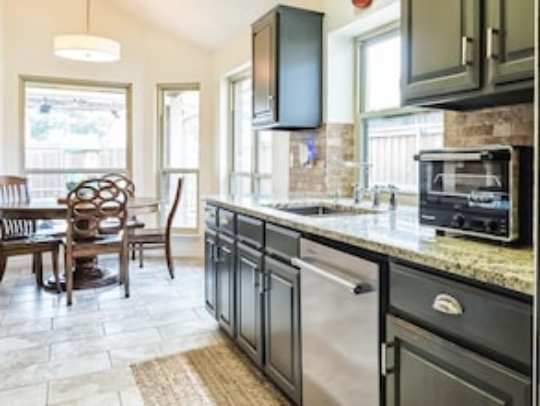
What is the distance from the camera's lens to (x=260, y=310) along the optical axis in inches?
107

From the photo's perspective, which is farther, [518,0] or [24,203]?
[24,203]

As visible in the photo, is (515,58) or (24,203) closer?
(515,58)

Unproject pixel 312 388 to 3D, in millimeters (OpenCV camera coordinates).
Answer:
(201, 753, 2158)

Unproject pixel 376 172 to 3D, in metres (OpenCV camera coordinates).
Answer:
(0.72, -0.20, 3.22)

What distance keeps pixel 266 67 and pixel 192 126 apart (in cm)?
308

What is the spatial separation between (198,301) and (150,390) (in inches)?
63.1

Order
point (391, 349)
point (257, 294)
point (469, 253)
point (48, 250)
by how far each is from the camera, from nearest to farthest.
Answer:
point (469, 253), point (391, 349), point (257, 294), point (48, 250)

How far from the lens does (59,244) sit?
16.1 ft

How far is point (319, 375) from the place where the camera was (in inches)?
81.7

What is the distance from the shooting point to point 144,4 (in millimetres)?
5769

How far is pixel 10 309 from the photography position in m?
4.61

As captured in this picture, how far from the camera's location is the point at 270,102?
3.62 meters

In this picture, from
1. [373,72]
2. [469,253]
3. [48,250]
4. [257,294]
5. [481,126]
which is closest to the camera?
[469,253]

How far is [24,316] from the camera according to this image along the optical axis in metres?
4.40

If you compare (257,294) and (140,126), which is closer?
(257,294)

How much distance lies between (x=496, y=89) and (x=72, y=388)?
104 inches

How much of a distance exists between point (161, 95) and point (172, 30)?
0.82 m

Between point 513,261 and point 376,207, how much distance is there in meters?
1.62

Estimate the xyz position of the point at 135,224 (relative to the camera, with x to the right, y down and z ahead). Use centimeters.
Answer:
(-125, 17, 550)

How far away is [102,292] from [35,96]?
263cm

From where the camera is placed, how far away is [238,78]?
230 inches

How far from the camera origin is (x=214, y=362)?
322 centimetres
